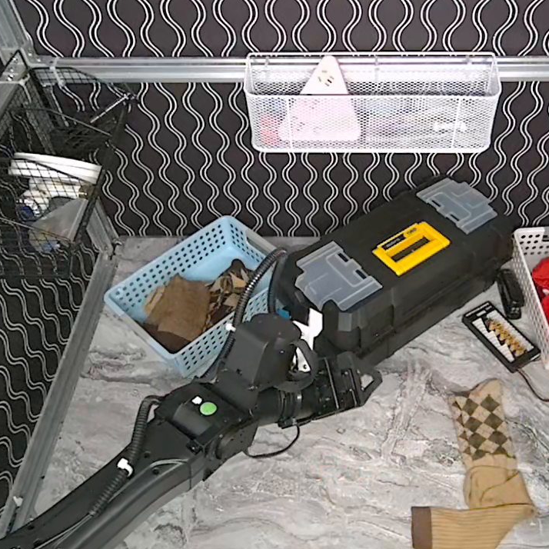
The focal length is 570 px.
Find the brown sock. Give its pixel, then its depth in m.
(176, 315), 0.999 m
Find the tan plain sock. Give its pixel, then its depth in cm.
(499, 498), 87.6 cm
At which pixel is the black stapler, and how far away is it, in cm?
(510, 291), 111.0 cm
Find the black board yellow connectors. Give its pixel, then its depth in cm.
(499, 334), 105.9 cm
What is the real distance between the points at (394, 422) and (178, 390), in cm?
46.6
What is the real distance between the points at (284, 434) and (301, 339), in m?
0.390
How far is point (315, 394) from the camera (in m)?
0.675
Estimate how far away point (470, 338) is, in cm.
107.5
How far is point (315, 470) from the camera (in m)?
0.917
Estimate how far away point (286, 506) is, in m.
0.879
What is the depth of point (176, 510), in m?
0.873
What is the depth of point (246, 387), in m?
0.588
